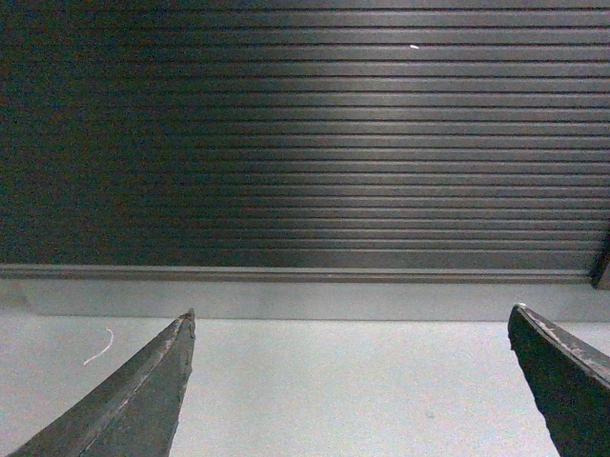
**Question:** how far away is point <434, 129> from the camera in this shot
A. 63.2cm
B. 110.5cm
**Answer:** A

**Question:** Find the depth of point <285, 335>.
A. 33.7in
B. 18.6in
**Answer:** A

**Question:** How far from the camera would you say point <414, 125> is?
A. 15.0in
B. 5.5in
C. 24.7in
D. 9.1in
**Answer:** C

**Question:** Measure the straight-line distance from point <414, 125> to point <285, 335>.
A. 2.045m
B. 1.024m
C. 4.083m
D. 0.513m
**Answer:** D

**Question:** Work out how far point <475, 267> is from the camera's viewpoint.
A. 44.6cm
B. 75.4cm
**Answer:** B

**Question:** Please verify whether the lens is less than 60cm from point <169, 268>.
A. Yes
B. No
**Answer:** B

